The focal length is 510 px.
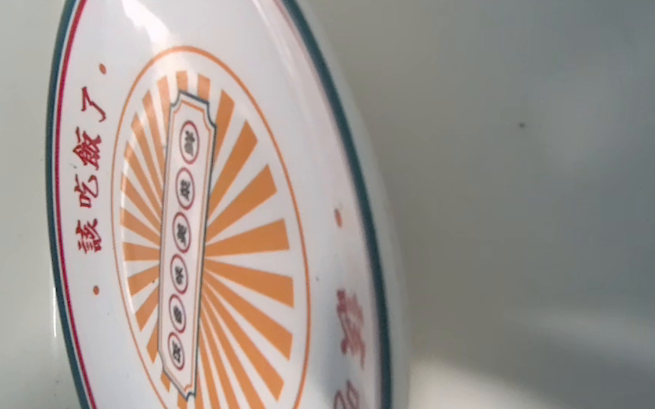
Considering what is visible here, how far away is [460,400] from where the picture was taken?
4.25 inches

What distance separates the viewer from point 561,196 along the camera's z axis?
0.278ft

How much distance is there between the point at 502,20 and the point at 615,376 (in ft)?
0.188

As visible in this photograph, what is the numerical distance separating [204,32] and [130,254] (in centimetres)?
8.1

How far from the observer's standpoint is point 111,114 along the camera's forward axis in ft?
0.518

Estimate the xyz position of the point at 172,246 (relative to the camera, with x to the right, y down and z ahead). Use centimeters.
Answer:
(-4.6, 1.2, 15.2)

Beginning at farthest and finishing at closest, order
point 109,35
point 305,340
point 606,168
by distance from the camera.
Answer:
point 109,35
point 305,340
point 606,168

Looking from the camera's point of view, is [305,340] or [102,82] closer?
[305,340]

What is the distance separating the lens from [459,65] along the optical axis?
0.092 m

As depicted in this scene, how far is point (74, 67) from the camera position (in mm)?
163

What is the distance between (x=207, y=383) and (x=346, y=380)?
0.067 m

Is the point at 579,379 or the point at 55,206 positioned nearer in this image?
the point at 579,379

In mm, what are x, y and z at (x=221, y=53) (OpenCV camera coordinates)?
(-24, -33, 117)

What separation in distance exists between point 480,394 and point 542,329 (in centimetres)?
2.0

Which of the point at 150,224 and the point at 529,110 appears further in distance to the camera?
the point at 150,224

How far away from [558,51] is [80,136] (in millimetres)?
149

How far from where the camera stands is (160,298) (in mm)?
160

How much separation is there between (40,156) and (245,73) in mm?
129

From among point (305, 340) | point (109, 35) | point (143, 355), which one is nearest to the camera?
point (305, 340)

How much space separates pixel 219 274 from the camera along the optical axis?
136 millimetres

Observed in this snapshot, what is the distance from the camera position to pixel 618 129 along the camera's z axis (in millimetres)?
77

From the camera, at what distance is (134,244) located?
0.166 meters

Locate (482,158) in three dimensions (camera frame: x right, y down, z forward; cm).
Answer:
(2.8, -0.8, 9.3)
